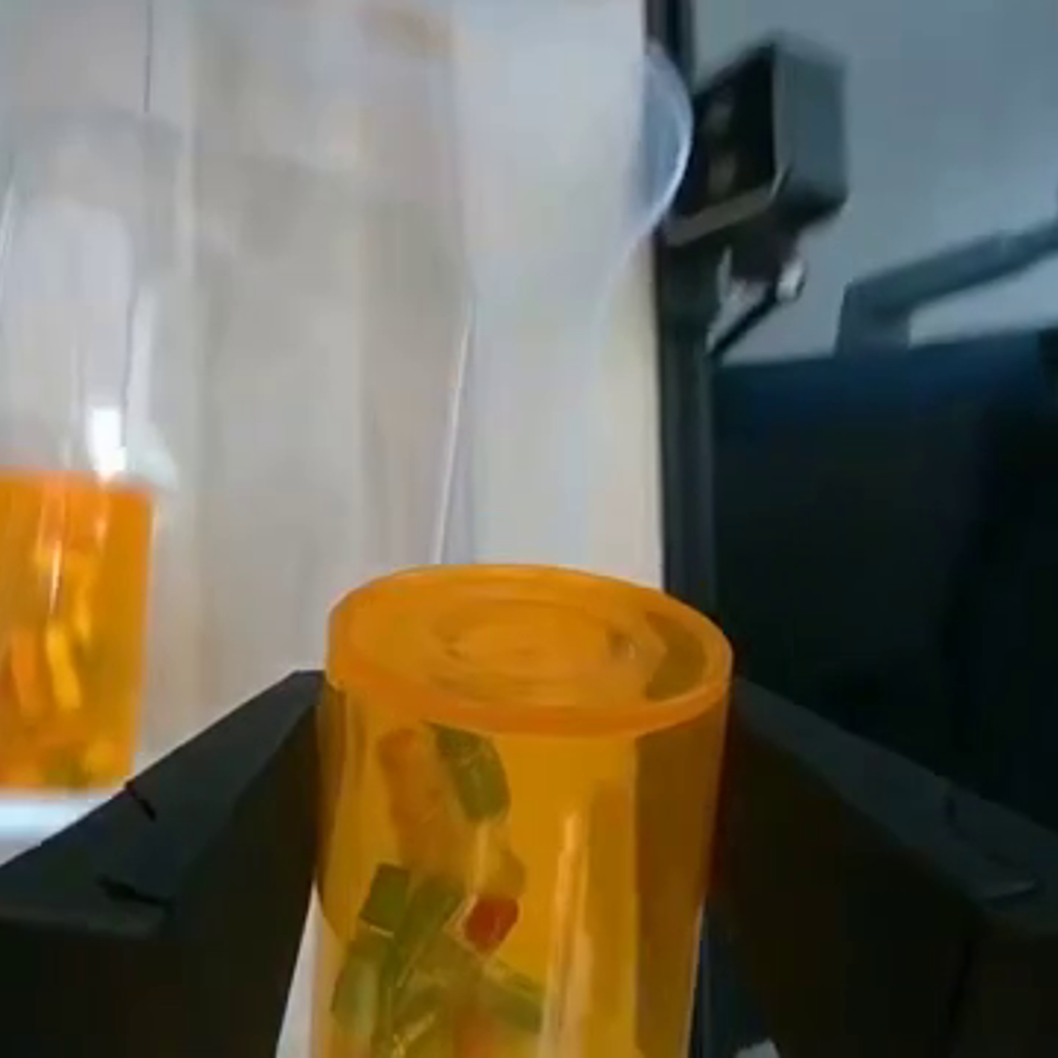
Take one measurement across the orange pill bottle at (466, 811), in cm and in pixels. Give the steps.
Real span ≈ 3.5 cm
Opposite edges: (321, 807), (712, 820)
Span in pixels = sqrt((712 - 321)^2 + (820 - 807)^2) = 391 px
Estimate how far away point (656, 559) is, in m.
0.289
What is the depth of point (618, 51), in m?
0.293
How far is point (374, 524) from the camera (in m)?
0.251
